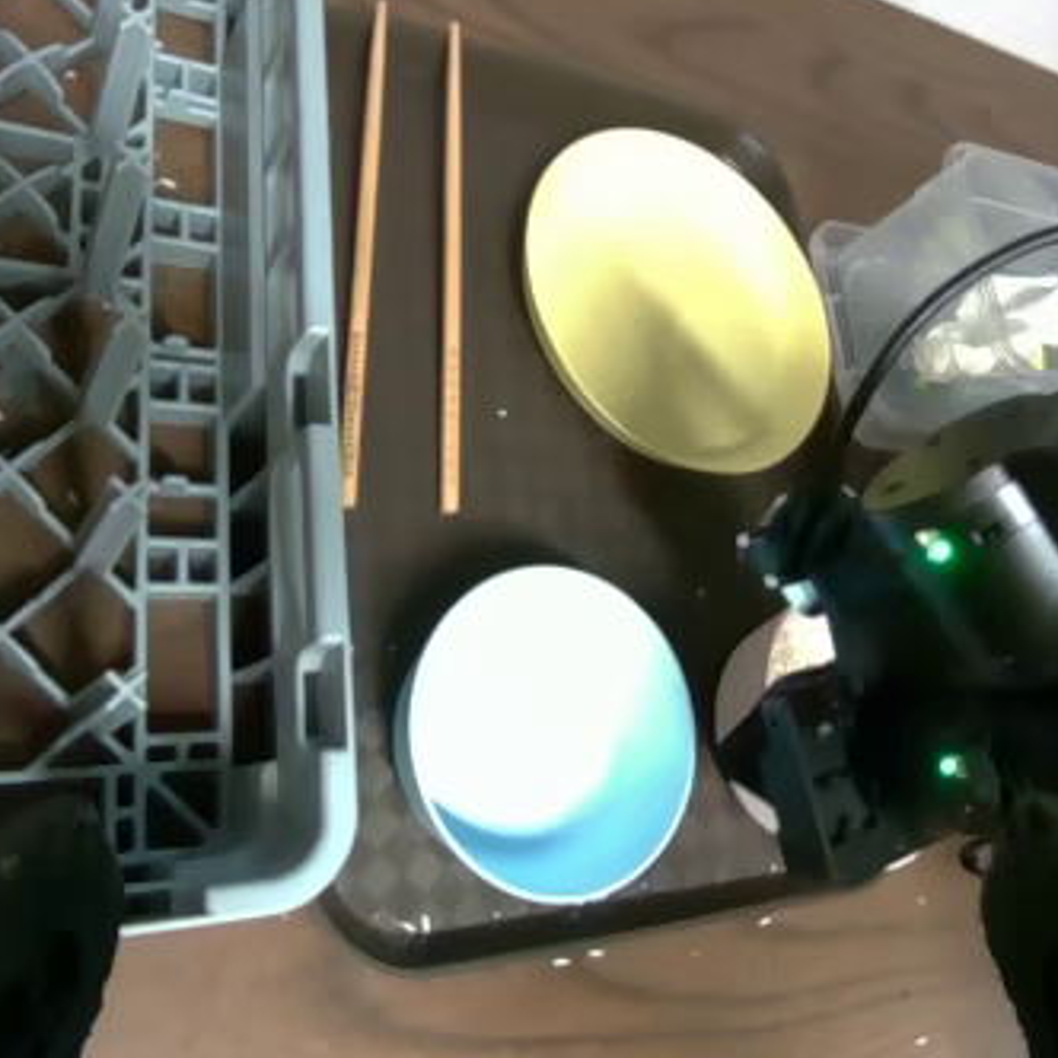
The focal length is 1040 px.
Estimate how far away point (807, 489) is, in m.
0.368
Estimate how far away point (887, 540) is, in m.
0.276
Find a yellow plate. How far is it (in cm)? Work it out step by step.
Position in the image: (670, 282)
Edges: (546, 175), (805, 434)
Apparent span = √((805 − 546)² + (434 − 175)²) = 366 px
Actual span ≈ 18.3 cm
Depth = focal length × actual span / apparent span = 1040 × 18.3 / 366 = 52.0 cm
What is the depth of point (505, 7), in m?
0.535
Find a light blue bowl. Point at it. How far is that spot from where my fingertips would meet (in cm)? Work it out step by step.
Where the fingertips would meet: at (529, 852), depth ≈ 9.5 cm
Light blue bowl: at (543, 753), depth ≈ 41.5 cm
Ahead = object depth − fingertip depth = 41.5 − 9.5 = 32.0 cm
Right of the fingertips ≈ 0.2 cm
Down from the fingertips ≈ 7.3 cm
Total distance = √(ahead² + right² + down²) = √(32.0² + 0.2² + 7.3²) = 32.8 cm
